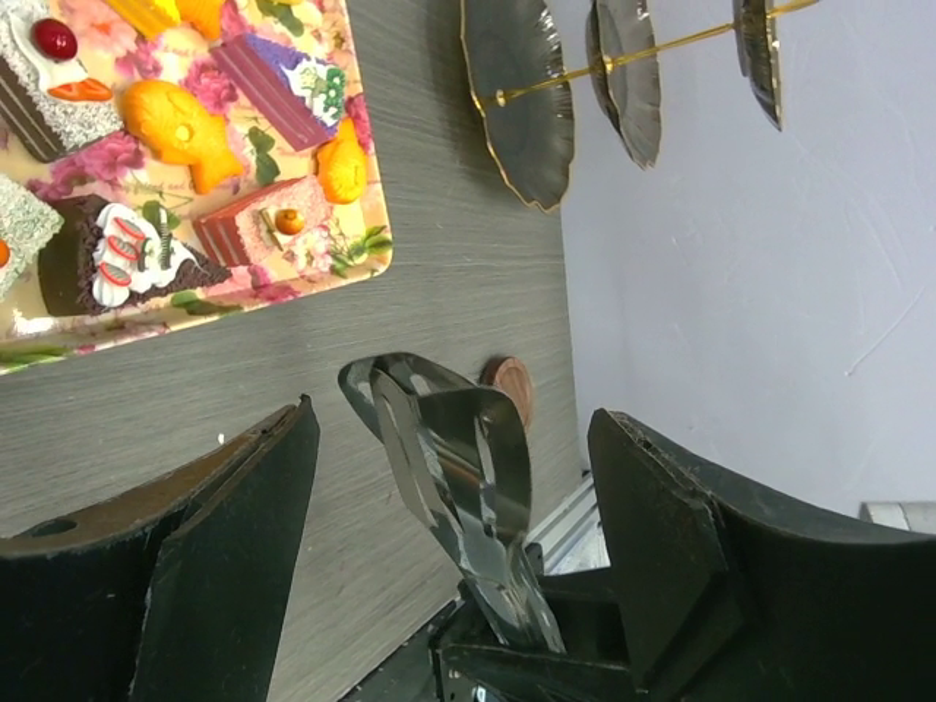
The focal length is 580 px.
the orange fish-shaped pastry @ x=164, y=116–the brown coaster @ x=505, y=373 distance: 36.2 centimeters
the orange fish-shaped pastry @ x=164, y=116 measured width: 3.3 centimeters
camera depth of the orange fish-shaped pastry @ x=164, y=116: 26.3 centimeters
